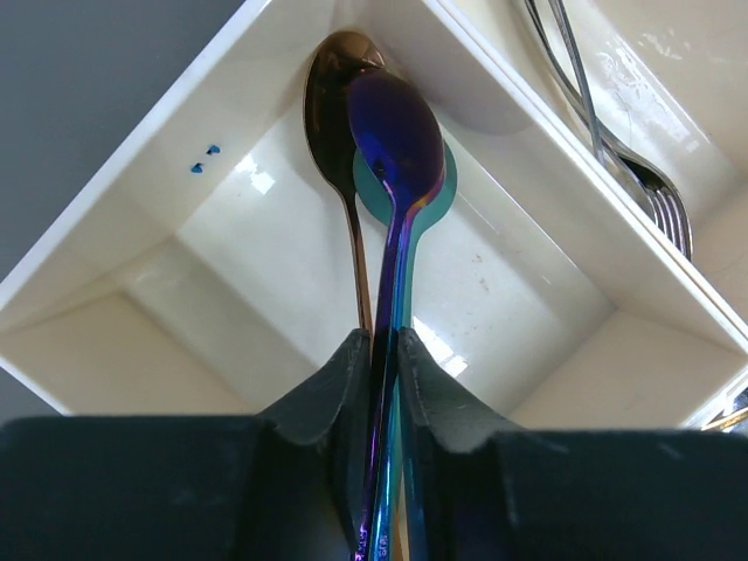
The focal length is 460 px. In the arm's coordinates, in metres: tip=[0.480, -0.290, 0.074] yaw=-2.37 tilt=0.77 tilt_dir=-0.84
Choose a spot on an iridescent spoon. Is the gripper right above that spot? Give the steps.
Iridescent spoon: at (393, 123)
Going straight down, the gripper lands at: (382, 340)
Gap right in the image ≈ 0.003 m
Gap up in the image ≈ 0.071 m
Image right, in the arm's axes = (cos(yaw), sin(yaw)) = (cos(-2.37), sin(-2.37)) = (-0.717, -0.697)
Image up, in the arm's axes = (-sin(yaw), cos(yaw)) = (0.697, -0.717)
Move = gap right * image right + gap up * image up = 0.003 * (-0.717, -0.697) + 0.071 * (0.697, -0.717) = (0.047, -0.053) m
Goal = tip + move = (0.480, -0.290) + (0.047, -0.053) = (0.527, -0.343) m
Distance to move = sqrt(0.047^2 + (-0.053)^2) = 0.071 m
Lined up (within 0.02 m)? 0.071 >= 0.02, so no
